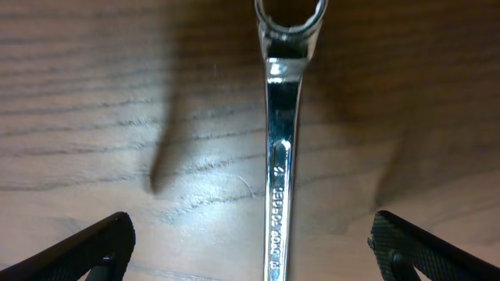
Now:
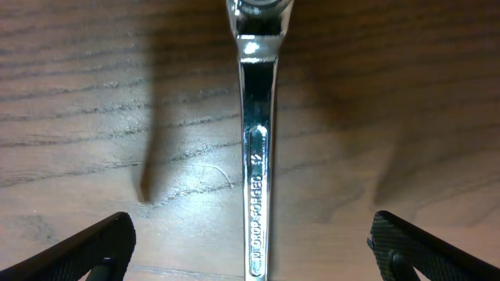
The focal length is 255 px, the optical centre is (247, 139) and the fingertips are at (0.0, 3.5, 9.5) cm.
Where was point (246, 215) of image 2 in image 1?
[267, 225]
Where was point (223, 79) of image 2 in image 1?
[249, 96]
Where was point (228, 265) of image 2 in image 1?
[246, 273]
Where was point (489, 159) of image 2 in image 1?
out of view
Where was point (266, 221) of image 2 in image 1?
[286, 230]
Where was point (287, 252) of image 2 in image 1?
[304, 262]
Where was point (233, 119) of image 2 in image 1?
[257, 133]
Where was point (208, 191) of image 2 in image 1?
[231, 200]
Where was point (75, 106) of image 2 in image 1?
[112, 118]
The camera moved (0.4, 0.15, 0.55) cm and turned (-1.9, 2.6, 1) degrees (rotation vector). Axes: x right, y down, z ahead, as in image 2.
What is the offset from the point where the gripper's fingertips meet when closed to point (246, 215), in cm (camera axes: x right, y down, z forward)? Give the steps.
In image 1: (267, 225)
Lens distortion: small
Without the rotation = (267, 225) rotated by (1.9, -2.6, -1) degrees = (257, 215)
Shift in x = 257 - 246 = 11 px
Pixels from centre = 257 - 247 = 10 px
Depth = (focal length * move right - pixels from centre * move ahead) / shift = (255 * 0.4 - 10 * 0.55) / 11 = (102 - 5.5) / 11 = 96.5 / 11 = 8.8 cm
Right of the camera = (x - centre x) * depth / focal length = (246 - 247) * 8.8 / 255 = 0.0 cm
Down from the camera = (y - centre y) * depth / focal length = (215 - 139) * 8.8 / 255 = 2.6 cm
From the fingertips = (right, down, depth) - fingertips = (0.0, 2.6, 8.8) - (0.0, 3.5, 9.5) = (0.0, -0.9, -0.7) cm
Between the fingers? maybe
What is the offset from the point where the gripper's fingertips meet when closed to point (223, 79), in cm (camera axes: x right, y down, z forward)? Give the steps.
In image 1: (249, 96)
Lens distortion: small
Without the rotation = (249, 96) rotated by (1.9, -2.6, -1) degrees = (237, 87)
Shift in x = 237 - 223 = 14 px
Pixels from centre = 237 - 247 = -10 px
Depth = (focal length * move right - pixels from centre * move ahead) / shift = (255 * 0.4 - (-10) * 0.55) / 14 = (102 - (-5.5)) / 14 = 107.5 / 14 = 7.7 cm
Right of the camera = (x - centre x) * depth / focal length = (223 - 247) * 7.7 / 255 = -0.7 cm
Down from the camera = (y - centre y) * depth / focal length = (79 - 139) * 7.7 / 255 = -1.8 cm
From the fingertips = (right, down, depth) - fingertips = (-0.7, -1.8, 7.7) - (0.0, 3.5, 9.5) = (-0.7, -5.3, -1.8) cm
Between the fingers? no
